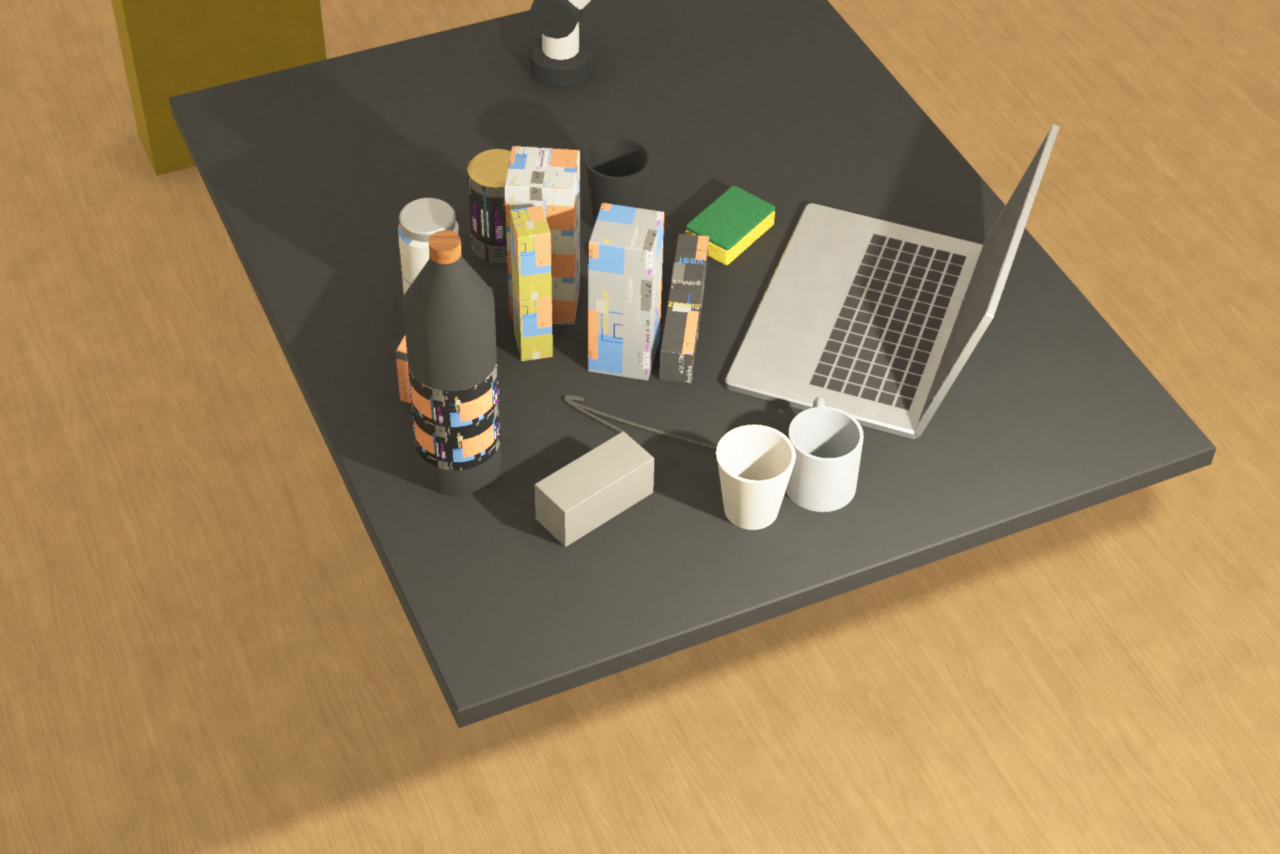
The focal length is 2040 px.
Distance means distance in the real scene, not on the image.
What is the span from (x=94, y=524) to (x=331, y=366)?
102.0 centimetres

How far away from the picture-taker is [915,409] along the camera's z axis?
7.156ft

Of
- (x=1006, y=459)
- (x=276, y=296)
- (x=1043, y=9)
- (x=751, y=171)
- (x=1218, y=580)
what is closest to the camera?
(x=1006, y=459)

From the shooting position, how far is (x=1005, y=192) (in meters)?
3.67

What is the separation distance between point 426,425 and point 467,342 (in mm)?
129

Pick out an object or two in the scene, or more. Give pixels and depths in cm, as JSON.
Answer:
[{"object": "laptop", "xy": [878, 312], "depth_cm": 228.3}]

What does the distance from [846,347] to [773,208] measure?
0.747ft

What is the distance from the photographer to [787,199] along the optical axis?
95.82 inches

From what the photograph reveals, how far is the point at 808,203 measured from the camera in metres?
2.43

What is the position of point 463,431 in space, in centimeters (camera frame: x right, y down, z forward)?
(-17.6, 0.4, 203.0)

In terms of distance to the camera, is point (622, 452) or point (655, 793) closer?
point (622, 452)

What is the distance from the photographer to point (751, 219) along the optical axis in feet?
7.76

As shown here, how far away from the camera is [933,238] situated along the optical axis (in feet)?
7.78

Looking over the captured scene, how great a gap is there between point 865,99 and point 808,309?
1.352ft

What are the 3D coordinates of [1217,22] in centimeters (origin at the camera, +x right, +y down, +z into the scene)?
(114.7, -80.3, 404.7)

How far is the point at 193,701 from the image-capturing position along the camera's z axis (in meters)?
2.87

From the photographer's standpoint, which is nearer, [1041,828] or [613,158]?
[613,158]

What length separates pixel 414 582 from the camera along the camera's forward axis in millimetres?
2020
